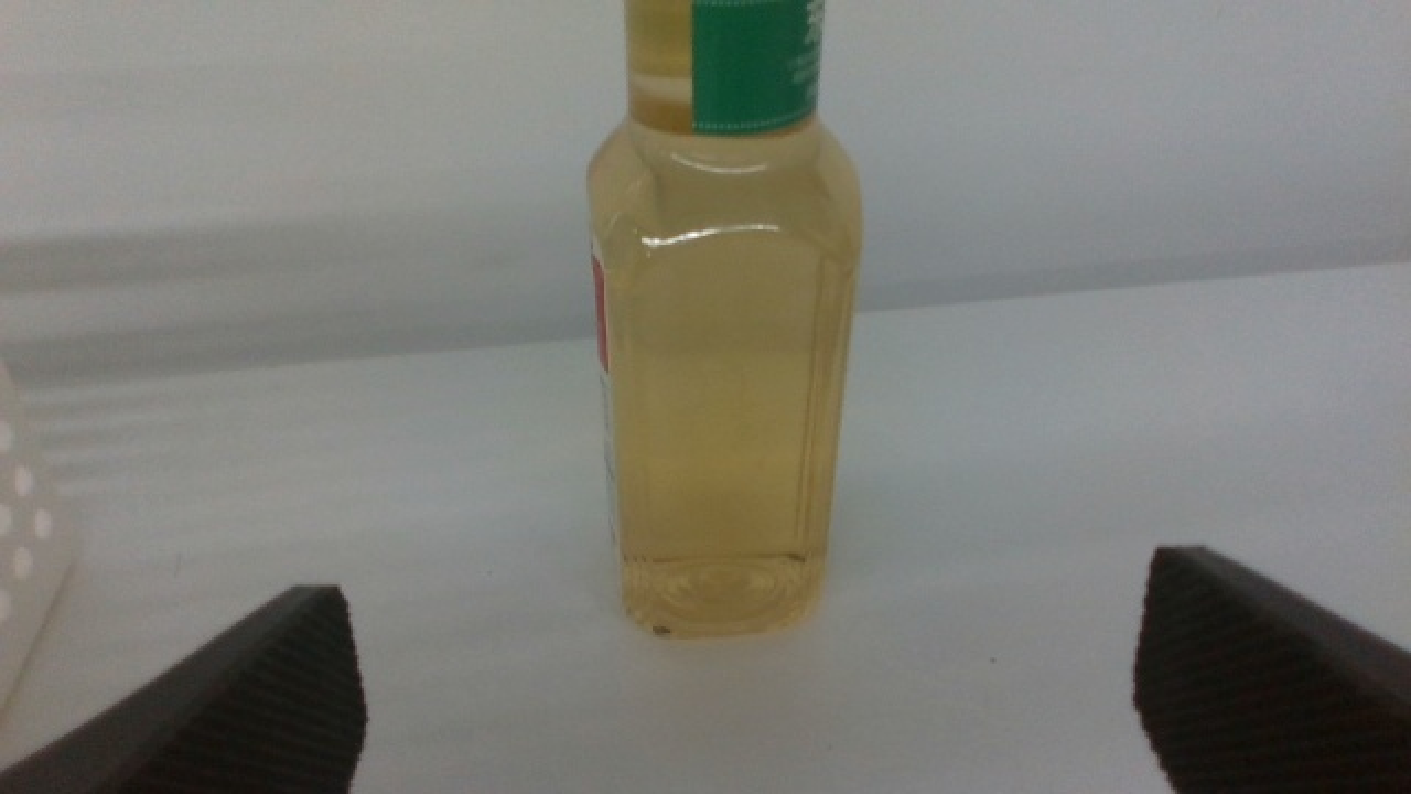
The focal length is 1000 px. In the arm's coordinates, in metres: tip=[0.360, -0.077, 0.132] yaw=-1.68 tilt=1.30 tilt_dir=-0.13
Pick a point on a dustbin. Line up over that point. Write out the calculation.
Dustbin: pixel (18, 550)
Spot straight below the gripper: below the picture
Error right in the picture ≈ -0.188 m
Error up in the picture ≈ 0.120 m
Picture right, in the arm's axes = (cos(yaw), sin(yaw)) = (cos(-1.68), sin(-1.68)) = (-0.109, -0.994)
Picture up, in the arm's axes = (-sin(yaw), cos(yaw)) = (0.994, -0.109)
Move = error right × picture right + error up × picture up = -0.188 × (-0.109, -0.994) + 0.120 × (0.994, -0.109) = (0.140, 0.174) m
New position = tip + move = (0.360, -0.077) + (0.140, 0.174) = (0.500, 0.097) m
Distance to move = √(0.140² + 0.174²) = 0.223 m
Lined up before moving (within 0.02 m)? 0.223 ≥ 0.02, so no
